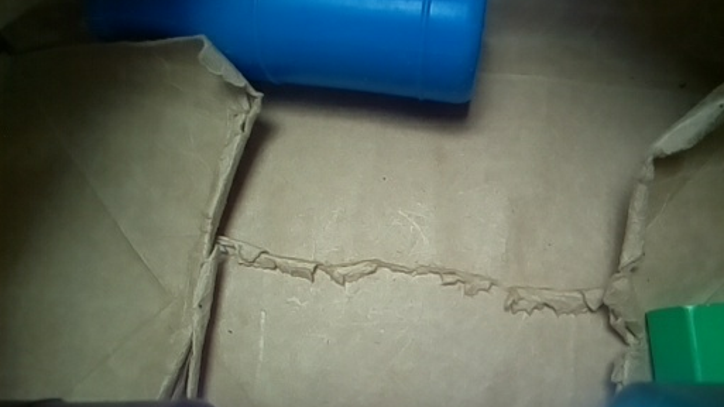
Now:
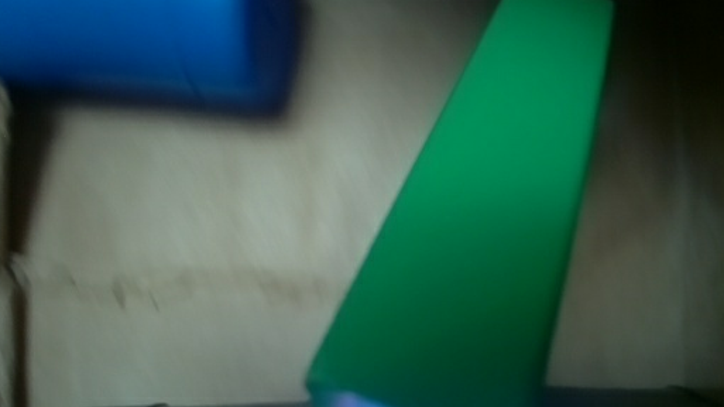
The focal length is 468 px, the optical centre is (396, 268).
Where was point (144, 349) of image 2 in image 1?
[339, 326]
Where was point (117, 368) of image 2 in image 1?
[312, 339]
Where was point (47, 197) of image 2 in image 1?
[266, 188]
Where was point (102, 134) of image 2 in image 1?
[321, 143]
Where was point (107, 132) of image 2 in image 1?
[327, 142]
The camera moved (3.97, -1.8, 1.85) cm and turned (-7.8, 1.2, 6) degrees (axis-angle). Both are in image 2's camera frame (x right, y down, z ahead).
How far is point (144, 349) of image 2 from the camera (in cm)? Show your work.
Match in image 1: (339, 326)
Lens distortion: small
With the camera's turn undone = (339, 326) rotated by (7.8, -1.2, -6) degrees = (333, 268)
Disparity in x = 333 - 144 = 189 px
Pixels from centre = 333 - 396 = -63 px
Depth = (focal length * move right - pixels from centre * move ahead) / disparity = (468 * 3.97 - (-63) * 1.85) / 189 = (1857.96 - (-116.55)) / 189 = 1974.51 / 189 = 10.4 cm
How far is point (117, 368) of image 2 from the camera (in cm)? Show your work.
Match in image 1: (312, 339)
Lens distortion: too large to triangulate
Estimated depth: about 10.1 cm
